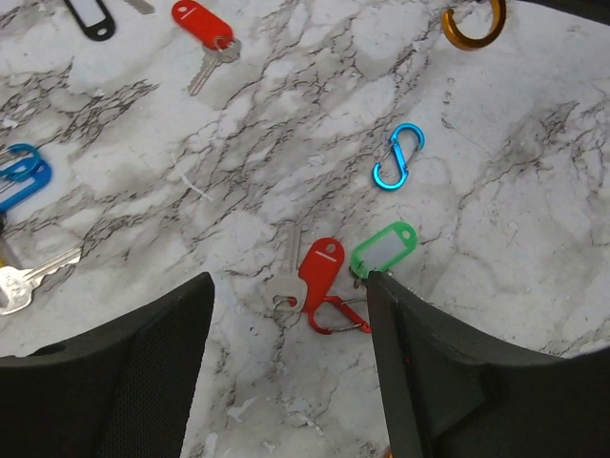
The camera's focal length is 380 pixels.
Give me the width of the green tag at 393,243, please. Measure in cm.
2.2 cm
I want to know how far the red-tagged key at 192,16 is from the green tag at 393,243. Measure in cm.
20.8 cm
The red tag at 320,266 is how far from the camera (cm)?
22.7 cm
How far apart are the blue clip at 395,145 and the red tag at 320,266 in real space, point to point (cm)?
9.7 cm
